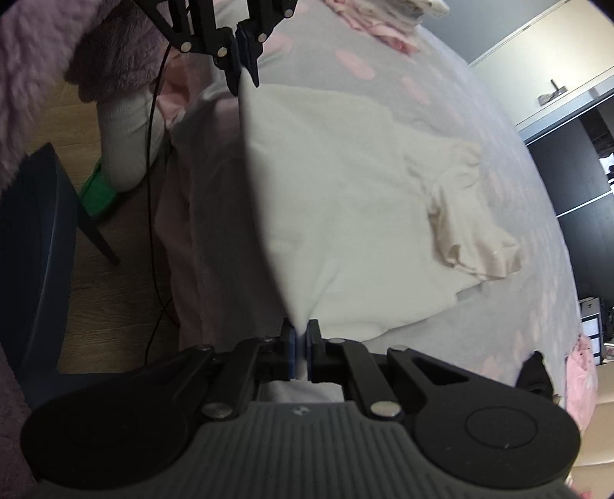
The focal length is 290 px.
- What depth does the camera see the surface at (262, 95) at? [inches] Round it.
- Roughly 7 inches.
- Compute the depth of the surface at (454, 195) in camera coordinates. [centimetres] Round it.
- 35 centimetres from the camera.
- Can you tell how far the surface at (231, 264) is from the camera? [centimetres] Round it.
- Looks like 21 centimetres.
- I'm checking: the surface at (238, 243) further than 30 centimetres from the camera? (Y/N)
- N
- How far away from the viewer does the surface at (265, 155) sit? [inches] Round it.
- Roughly 6 inches from the viewpoint.
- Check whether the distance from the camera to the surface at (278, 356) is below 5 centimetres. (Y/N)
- N
